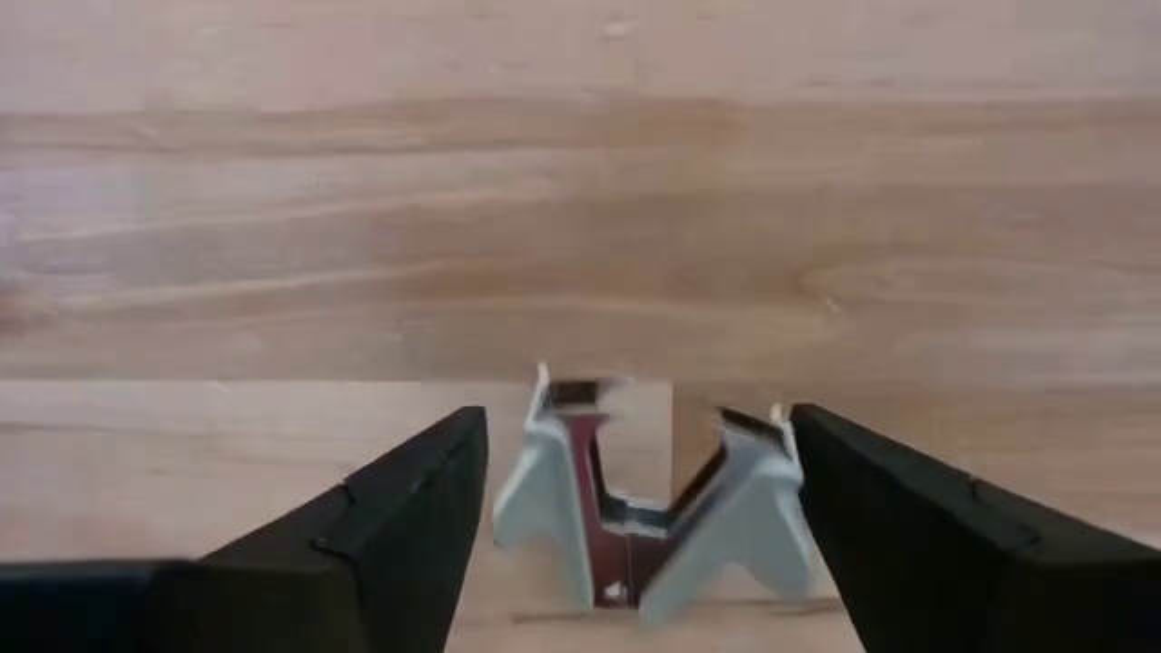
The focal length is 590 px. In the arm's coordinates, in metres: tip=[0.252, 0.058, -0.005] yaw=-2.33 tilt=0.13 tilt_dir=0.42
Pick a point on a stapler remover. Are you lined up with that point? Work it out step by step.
Stapler remover: at (630, 506)
Where the gripper would land: (647, 397)
Offset right in the image: about -0.003 m
Offset up in the image: about -0.022 m
Image right, in the arm's axes = (cos(yaw), sin(yaw)) = (cos(-2.33), sin(-2.33)) = (-0.688, -0.725)
Image up, in the arm's axes = (-sin(yaw), cos(yaw)) = (0.725, -0.688)
Move = offset right * image right + offset up * image up = -0.003 * (-0.688, -0.725) + (-0.022) * (0.725, -0.688) = (-0.014, 0.017) m
Target = tip + move = (0.252, 0.058) + (-0.014, 0.017) = (0.238, 0.075) m
Length of the move = sqrt((-0.014)^2 + 0.017^2) = 0.022 m
Lined up (within 0.02 m)? 0.022 >= 0.02, so no
